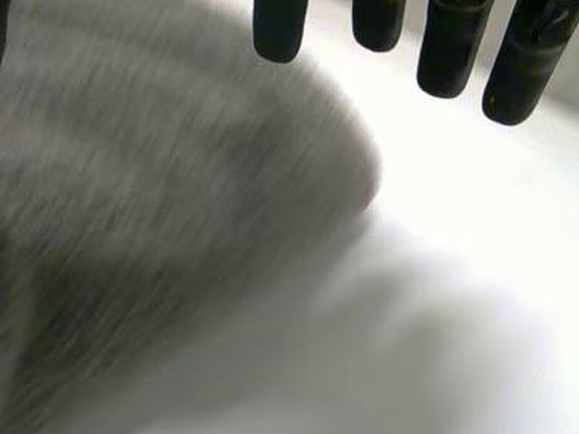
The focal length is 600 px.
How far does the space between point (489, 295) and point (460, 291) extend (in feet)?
0.04

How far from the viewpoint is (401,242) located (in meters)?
0.26

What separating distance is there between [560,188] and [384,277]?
199 mm

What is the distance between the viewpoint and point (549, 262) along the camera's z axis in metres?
0.28

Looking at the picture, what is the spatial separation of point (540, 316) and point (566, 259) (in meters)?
0.06

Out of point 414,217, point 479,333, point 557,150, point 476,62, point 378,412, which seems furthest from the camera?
point 476,62

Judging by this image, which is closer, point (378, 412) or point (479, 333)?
point (378, 412)

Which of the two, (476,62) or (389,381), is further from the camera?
(476,62)

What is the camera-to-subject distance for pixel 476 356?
20.9cm

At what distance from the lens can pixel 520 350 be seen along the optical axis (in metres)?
0.22

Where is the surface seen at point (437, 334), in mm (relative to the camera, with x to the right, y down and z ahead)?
(53, 42, 212)

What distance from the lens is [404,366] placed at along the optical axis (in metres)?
0.20

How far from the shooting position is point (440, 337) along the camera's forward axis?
211 millimetres

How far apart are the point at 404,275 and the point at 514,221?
103 mm

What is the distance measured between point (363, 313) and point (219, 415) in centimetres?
7.0

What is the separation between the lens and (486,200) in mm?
323

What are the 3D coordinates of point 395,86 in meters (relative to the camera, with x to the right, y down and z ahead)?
(0.083, -0.102, 0.482)

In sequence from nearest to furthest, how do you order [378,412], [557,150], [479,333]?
1. [378,412]
2. [479,333]
3. [557,150]

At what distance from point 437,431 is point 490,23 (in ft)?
1.81

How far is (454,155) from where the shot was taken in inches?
14.63

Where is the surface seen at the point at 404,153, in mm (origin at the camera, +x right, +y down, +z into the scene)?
(65, -36, 348)

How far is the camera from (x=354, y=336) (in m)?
0.20

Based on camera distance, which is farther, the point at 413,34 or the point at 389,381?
the point at 413,34
